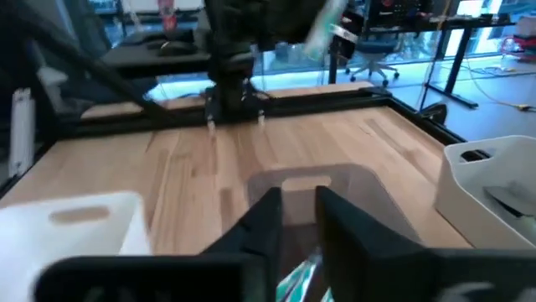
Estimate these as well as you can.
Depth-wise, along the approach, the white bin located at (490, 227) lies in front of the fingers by 13.6 centimeters.
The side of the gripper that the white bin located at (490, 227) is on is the right.
